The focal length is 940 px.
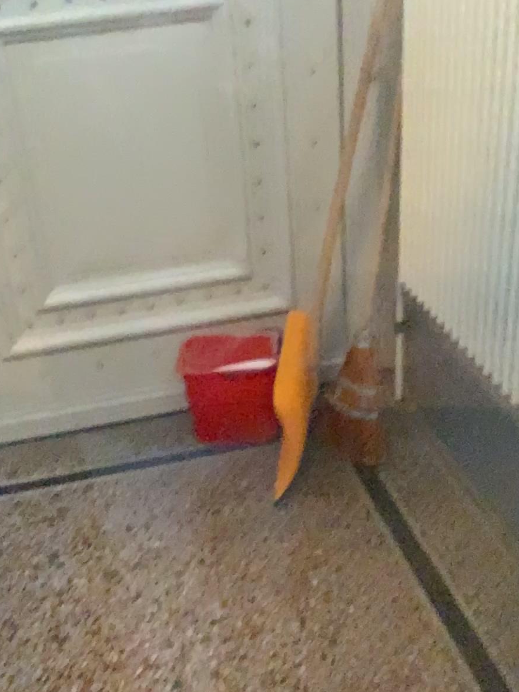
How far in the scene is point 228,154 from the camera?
3.54ft

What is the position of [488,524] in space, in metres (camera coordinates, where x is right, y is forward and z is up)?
(0.57, 2.32, -0.44)

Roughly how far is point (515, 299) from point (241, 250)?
1.03m

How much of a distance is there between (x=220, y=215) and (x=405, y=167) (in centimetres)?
149

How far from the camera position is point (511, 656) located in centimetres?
194

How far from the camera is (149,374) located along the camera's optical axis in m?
1.62

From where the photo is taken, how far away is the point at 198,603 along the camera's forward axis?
2.05 m

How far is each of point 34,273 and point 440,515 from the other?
5.17ft

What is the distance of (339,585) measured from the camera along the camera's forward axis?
6.99 feet

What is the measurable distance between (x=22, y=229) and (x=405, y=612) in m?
1.37

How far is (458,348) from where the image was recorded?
2.42 metres

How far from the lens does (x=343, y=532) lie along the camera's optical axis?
2263 millimetres

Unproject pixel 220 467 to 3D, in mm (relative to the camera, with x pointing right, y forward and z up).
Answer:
(-55, 1301, -168)

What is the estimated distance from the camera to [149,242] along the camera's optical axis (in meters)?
1.13

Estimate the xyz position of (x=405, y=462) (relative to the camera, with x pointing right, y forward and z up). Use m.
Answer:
(0.41, 2.65, -0.33)

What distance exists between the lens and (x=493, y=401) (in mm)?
2314

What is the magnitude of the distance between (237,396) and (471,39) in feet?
3.86
